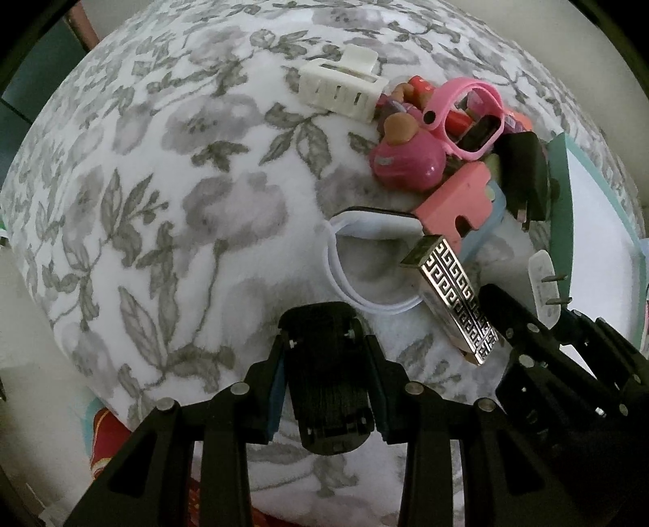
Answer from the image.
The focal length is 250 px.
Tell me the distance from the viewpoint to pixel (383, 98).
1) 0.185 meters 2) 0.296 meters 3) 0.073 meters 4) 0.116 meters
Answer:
4
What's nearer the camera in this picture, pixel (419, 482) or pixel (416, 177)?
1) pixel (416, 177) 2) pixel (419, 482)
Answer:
2
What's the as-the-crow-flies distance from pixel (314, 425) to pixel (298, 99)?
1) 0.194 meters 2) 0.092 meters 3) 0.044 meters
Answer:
1
